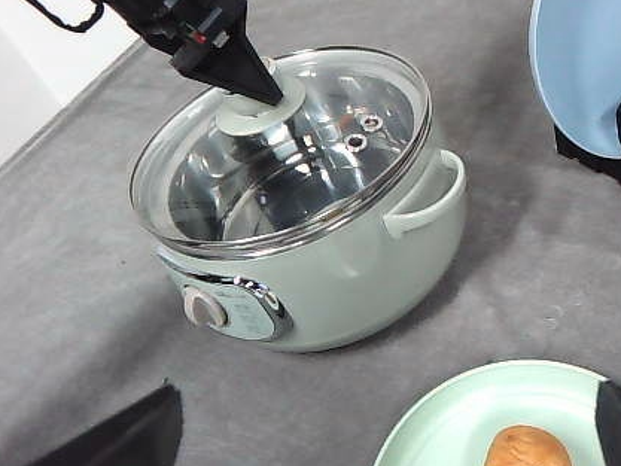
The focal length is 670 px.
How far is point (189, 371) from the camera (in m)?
0.572
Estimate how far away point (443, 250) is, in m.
0.506
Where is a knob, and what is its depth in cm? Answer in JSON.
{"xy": [206, 313], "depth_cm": 49.2}
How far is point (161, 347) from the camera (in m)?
0.601
